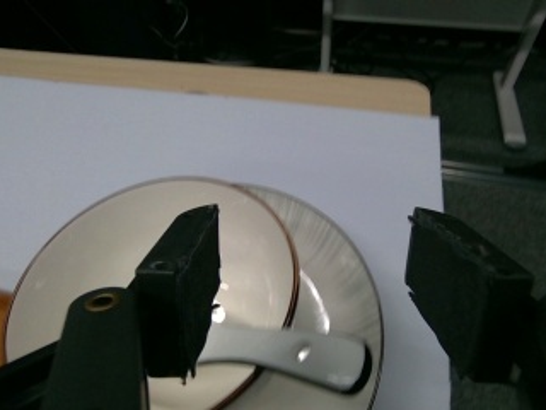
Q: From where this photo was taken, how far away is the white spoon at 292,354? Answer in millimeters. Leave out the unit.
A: 117
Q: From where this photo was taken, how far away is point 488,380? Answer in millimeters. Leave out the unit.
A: 73
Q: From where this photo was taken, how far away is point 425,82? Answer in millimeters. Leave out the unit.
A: 1635
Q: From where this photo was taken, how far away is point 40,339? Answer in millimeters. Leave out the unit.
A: 140
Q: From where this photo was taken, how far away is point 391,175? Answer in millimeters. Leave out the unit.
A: 282
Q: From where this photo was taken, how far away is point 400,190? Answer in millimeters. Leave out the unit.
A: 272
